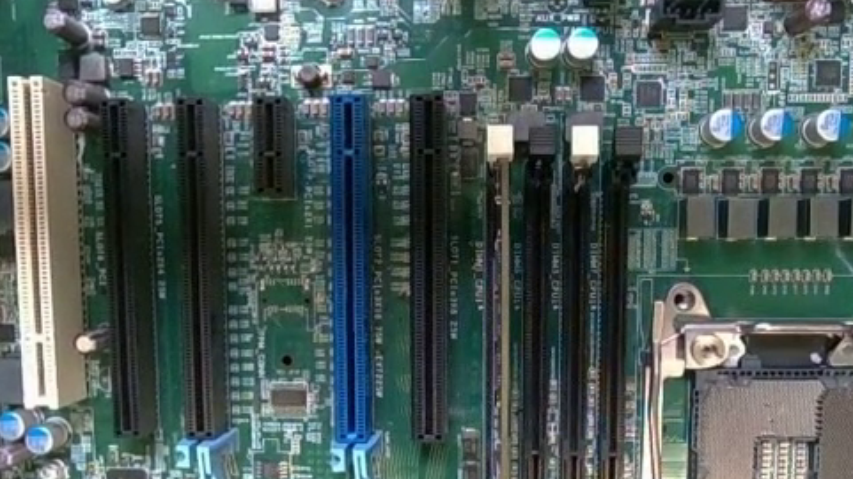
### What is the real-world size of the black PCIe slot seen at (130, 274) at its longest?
3.5 inches.

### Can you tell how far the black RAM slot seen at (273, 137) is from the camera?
7.1 inches.

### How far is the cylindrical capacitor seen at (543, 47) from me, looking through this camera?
6.8 inches.

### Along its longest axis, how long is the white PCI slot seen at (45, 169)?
3.3 inches.

